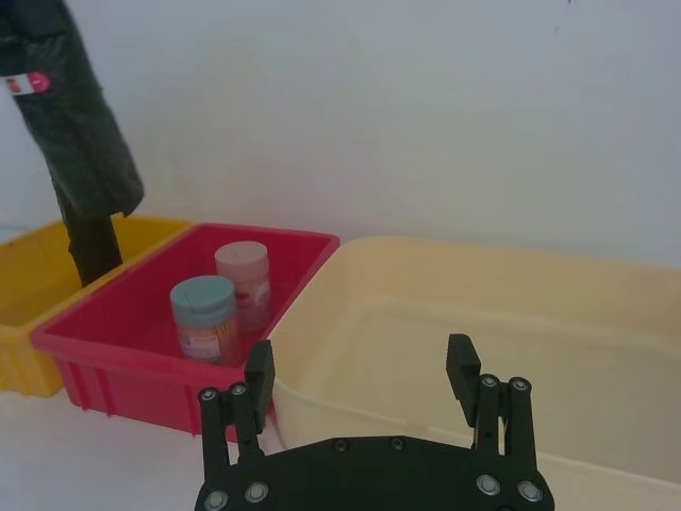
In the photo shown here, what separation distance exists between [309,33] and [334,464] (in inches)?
16.95

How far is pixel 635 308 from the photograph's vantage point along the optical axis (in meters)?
0.392

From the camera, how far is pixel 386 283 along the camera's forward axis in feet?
1.473

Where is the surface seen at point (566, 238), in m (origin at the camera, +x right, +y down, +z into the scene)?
(0.238, -0.018, 0.442)

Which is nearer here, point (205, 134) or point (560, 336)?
point (560, 336)

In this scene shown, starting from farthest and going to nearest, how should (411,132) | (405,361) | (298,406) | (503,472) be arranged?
(411,132) → (405,361) → (298,406) → (503,472)

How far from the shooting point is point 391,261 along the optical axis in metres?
0.440

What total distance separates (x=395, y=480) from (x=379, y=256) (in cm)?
34.3

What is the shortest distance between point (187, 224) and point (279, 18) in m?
0.248

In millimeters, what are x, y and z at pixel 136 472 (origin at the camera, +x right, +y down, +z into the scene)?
(-139, 147, 280)

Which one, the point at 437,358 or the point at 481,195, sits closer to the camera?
the point at 437,358

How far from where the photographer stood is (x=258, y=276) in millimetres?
383

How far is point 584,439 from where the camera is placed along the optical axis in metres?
0.300

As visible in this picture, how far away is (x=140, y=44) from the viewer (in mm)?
479

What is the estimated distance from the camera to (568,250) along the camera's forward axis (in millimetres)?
445

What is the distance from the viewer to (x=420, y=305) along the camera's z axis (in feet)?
1.455

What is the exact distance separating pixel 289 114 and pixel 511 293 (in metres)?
0.308

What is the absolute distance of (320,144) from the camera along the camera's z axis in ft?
1.573

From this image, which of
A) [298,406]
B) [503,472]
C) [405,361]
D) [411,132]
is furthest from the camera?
[411,132]

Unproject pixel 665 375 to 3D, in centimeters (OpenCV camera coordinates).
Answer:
(27.4, 10.2, 35.1)

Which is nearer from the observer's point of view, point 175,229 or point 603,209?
point 603,209

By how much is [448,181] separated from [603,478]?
1.071ft

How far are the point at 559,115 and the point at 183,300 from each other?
37.5 centimetres
